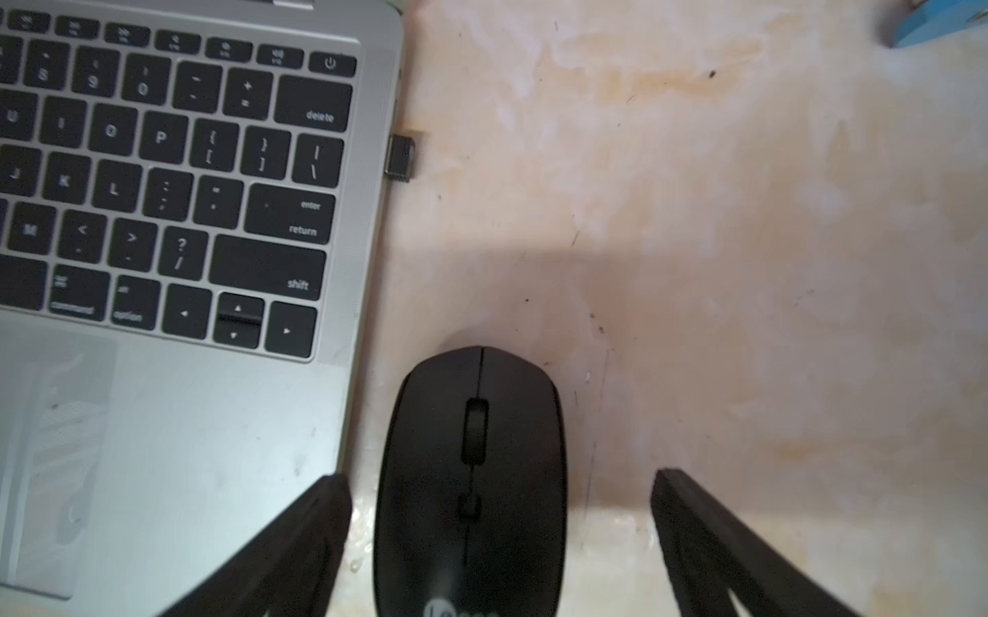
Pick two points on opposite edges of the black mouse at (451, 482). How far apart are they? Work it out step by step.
Physical size ≈ 5.4 cm
Edges: (380, 482), (566, 482)
Apparent size = 566 - 380 = 186 px
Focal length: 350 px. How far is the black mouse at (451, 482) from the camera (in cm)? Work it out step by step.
Depth = focal length · physical size / apparent size = 350 · 5.4 / 186 = 10.2 cm
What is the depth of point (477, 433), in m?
0.10
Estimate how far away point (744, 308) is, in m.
0.12
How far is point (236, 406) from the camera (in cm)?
11.9
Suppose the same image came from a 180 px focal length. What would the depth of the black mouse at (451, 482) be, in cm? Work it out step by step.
Depth = focal length · physical size / apparent size = 180 · 5.4 / 186 = 5.2 cm
